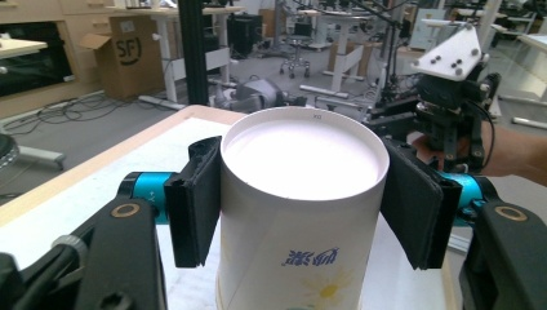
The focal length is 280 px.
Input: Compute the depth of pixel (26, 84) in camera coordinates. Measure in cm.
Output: 211.4 cm
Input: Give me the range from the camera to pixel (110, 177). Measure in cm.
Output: 43.8 cm
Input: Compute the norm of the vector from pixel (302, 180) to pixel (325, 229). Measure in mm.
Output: 16 mm
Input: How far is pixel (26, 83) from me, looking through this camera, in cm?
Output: 211.3 cm
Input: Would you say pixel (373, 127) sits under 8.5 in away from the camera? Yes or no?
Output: no
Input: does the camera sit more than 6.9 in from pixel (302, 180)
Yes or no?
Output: no
